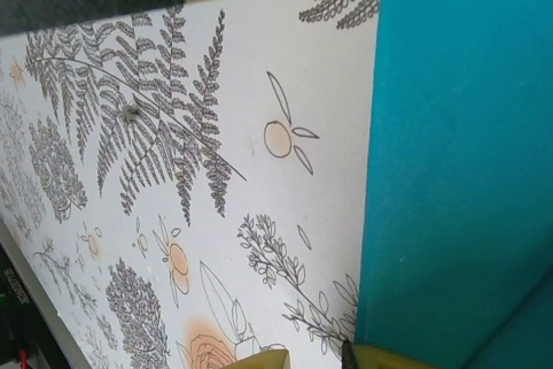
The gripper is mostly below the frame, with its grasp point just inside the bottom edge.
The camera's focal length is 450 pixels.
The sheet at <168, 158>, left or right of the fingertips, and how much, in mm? left by 44
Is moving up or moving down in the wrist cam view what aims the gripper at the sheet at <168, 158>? up
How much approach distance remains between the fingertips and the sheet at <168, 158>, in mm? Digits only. 55
